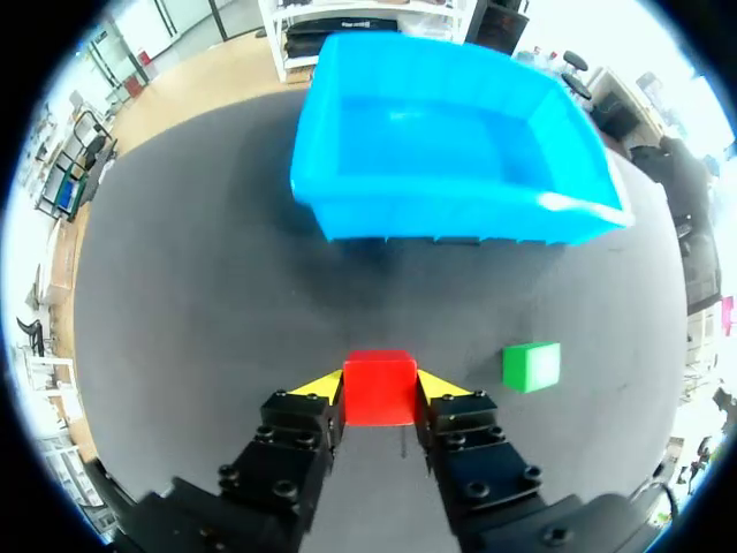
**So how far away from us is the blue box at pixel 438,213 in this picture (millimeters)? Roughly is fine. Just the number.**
120

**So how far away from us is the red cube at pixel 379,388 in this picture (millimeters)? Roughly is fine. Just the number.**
98

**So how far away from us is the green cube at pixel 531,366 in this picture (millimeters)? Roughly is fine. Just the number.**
121

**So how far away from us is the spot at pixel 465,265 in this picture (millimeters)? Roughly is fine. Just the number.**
160

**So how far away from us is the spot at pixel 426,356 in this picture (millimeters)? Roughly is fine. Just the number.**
147

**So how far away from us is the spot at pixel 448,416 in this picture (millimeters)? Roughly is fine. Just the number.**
67

